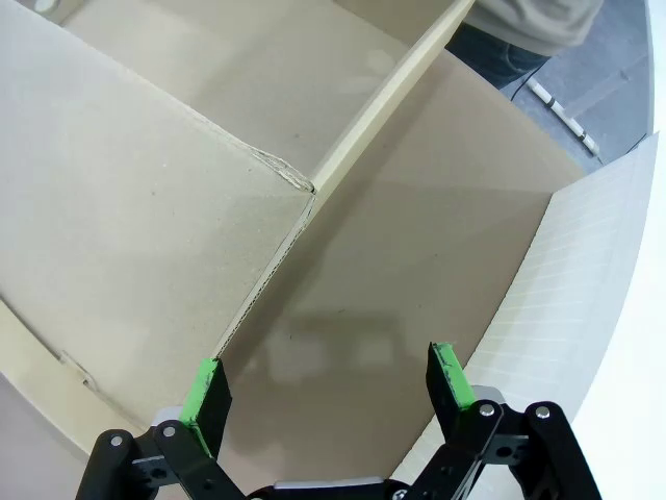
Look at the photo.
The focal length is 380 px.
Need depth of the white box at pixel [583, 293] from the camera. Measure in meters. 0.187
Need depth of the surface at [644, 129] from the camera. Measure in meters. 1.526
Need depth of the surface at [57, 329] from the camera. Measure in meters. 0.209
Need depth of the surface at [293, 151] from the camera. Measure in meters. 0.272
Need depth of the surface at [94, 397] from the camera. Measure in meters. 0.216
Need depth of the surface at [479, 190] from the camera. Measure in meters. 0.297
